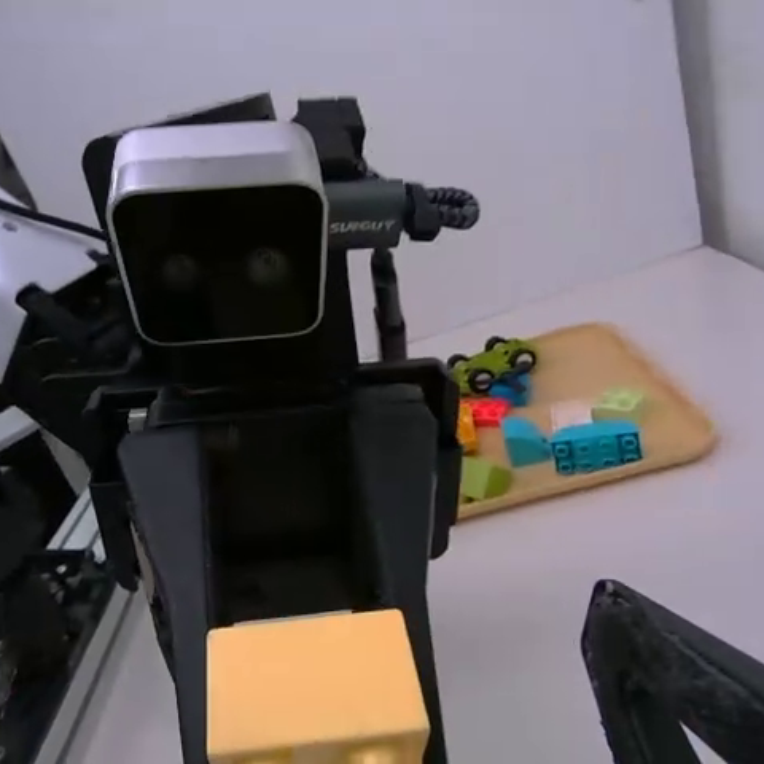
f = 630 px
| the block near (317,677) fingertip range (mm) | 9 |
